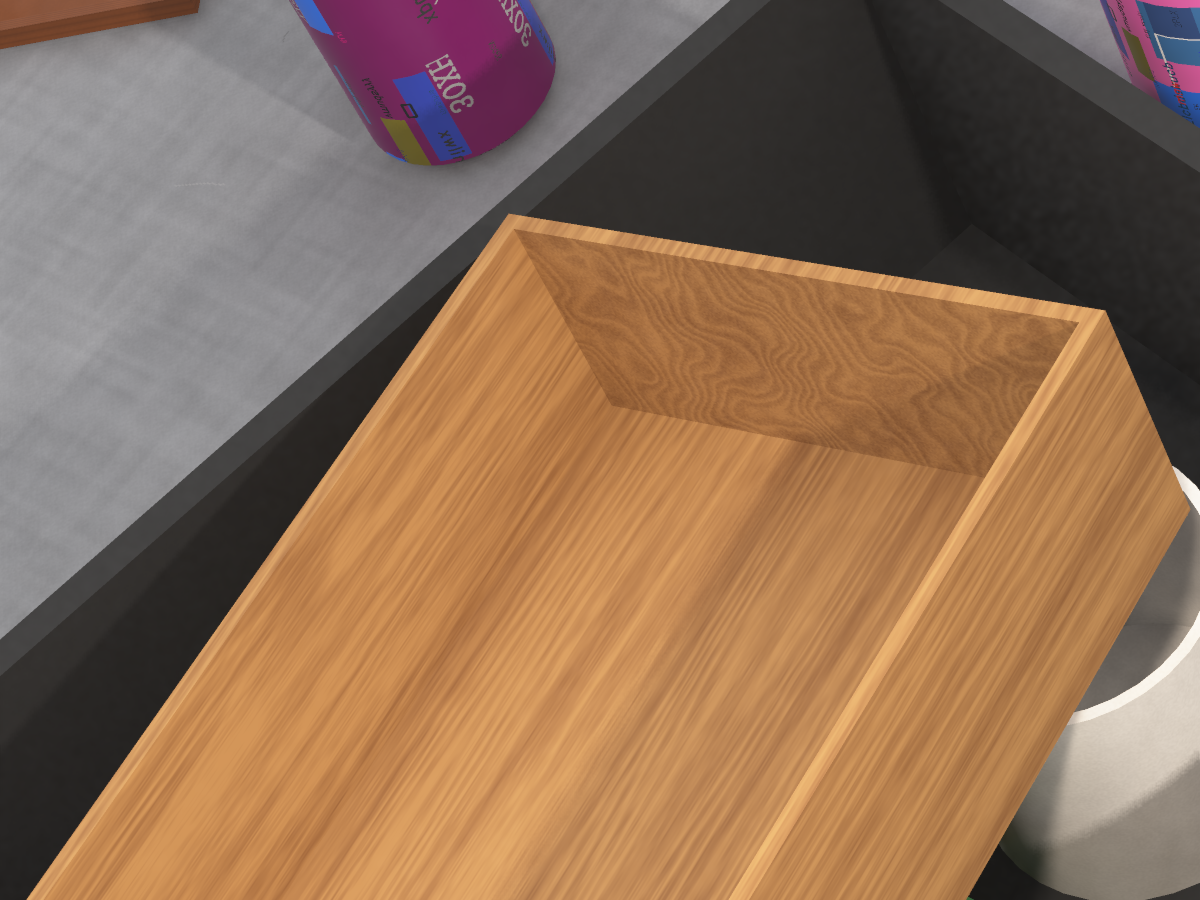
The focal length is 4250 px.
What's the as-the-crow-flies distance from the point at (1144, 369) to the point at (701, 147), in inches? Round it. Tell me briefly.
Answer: Just about 5 inches.
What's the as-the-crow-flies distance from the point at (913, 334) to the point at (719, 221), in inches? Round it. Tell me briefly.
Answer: Just about 5 inches.
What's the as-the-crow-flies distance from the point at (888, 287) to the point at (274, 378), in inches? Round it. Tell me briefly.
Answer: Just about 12 inches.
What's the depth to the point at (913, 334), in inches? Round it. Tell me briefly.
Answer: Around 38 inches.
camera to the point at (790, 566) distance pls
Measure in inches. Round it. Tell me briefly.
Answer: Around 39 inches.
